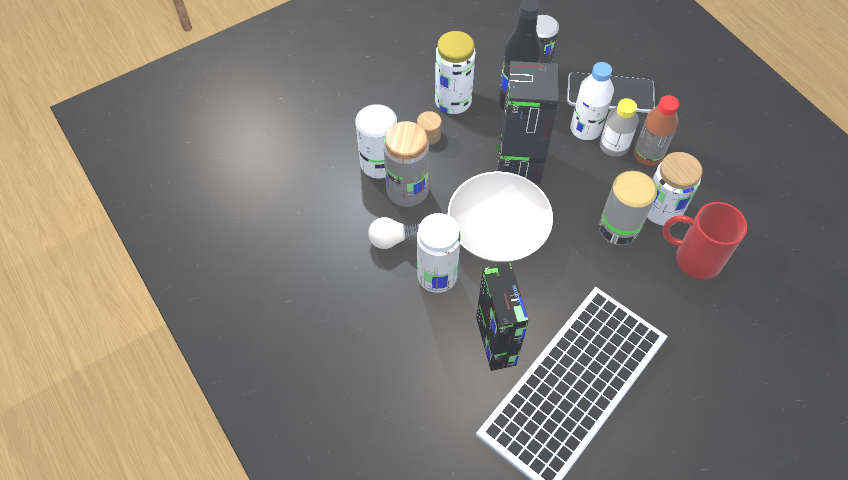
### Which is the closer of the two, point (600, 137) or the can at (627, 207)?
The can at (627, 207).

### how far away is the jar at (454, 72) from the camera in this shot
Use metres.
1.34 m.

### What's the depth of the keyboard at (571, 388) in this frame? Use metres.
1.17 m.

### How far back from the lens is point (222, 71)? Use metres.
1.49 m.

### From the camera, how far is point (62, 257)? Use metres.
2.09 m.

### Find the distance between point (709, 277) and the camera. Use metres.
1.27 m.

